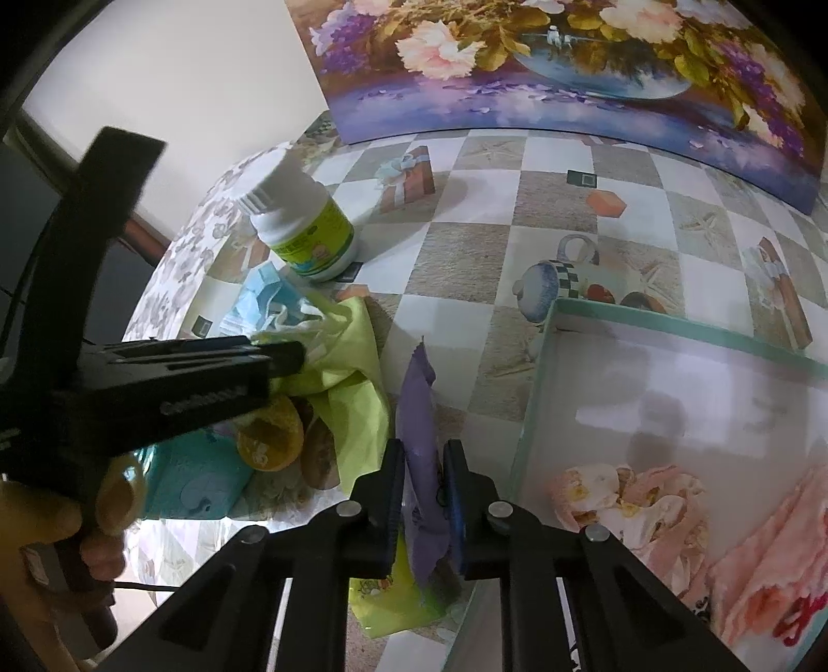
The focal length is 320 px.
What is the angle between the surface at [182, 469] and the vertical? 6 deg
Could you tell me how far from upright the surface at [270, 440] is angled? 70 deg
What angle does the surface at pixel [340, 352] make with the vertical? 72 deg
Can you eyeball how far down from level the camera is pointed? 58 deg
